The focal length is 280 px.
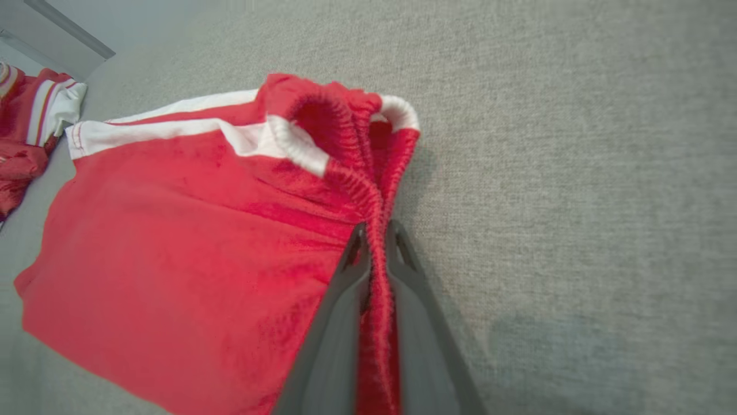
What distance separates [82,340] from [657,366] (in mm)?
275

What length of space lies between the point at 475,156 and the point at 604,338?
0.07 meters

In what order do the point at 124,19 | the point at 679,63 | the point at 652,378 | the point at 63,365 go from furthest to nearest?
1. the point at 124,19
2. the point at 63,365
3. the point at 679,63
4. the point at 652,378

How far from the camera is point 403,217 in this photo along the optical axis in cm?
11.6

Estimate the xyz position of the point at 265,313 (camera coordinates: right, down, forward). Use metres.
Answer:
(-0.041, 0.043, 0.114)

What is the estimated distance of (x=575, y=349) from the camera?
83 millimetres

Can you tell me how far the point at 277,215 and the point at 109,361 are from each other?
0.440 ft

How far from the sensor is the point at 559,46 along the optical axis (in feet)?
0.39

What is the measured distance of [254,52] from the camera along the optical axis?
212 millimetres

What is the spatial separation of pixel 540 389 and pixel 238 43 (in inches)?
11.34

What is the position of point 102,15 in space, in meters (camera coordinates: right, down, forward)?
(-0.693, -0.500, 0.698)

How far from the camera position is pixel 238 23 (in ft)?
0.82

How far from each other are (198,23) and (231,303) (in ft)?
1.04

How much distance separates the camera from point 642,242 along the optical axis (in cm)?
8.4

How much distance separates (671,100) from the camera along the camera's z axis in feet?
0.31

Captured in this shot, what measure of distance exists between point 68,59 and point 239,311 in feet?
3.69

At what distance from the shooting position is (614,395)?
0.08m

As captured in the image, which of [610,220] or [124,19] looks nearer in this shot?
[610,220]

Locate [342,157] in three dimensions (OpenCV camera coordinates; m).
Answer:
(-0.009, -0.017, 0.099)

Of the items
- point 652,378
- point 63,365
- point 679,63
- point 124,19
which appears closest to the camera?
point 652,378

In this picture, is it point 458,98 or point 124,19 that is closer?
point 458,98

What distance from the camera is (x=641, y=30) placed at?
107mm

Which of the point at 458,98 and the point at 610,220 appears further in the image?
the point at 458,98
